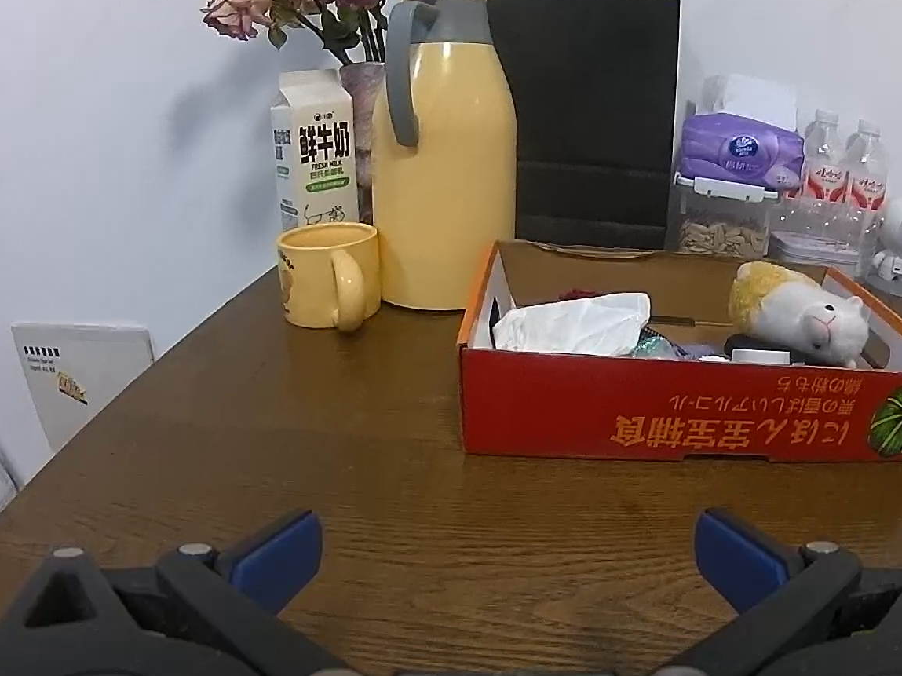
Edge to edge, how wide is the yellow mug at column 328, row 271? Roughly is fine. Around 9 cm
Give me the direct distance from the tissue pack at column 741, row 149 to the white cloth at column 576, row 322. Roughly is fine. Around 34 cm
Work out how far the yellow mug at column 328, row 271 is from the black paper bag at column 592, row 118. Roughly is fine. Around 33 cm
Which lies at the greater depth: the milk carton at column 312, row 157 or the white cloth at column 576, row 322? The milk carton
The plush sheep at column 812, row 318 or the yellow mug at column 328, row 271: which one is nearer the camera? The plush sheep
